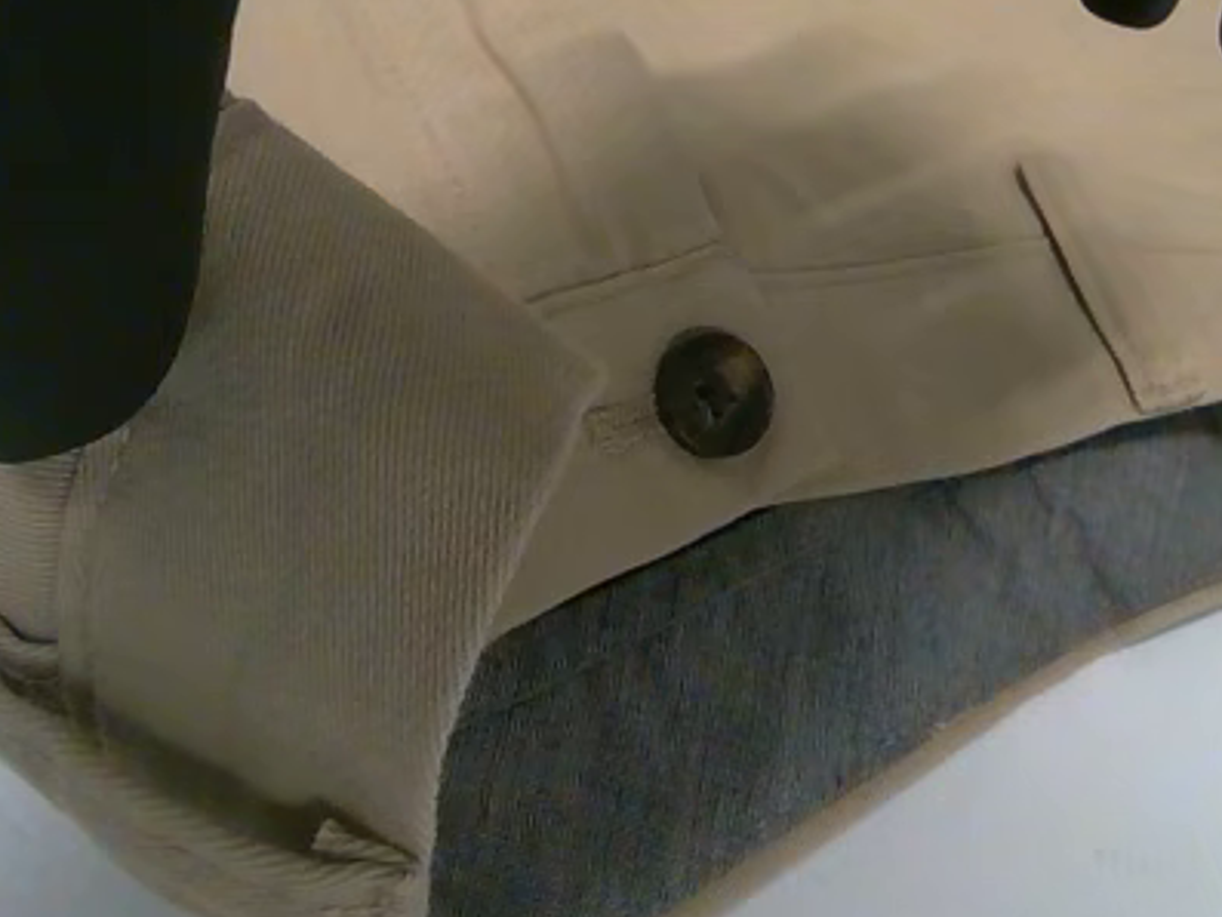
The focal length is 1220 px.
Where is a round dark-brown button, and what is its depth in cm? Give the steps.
Location: (712, 383)
Opposite edges: (714, 330), (714, 456)
Span in the image = 456 − 330 = 126 px
True span ≈ 2.0 cm
Depth = focal length × true span ÷ span in the image = 1220 × 2.0 ÷ 126 = 19.4 cm
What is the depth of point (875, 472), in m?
0.195
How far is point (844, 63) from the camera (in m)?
0.246
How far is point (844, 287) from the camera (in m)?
0.214
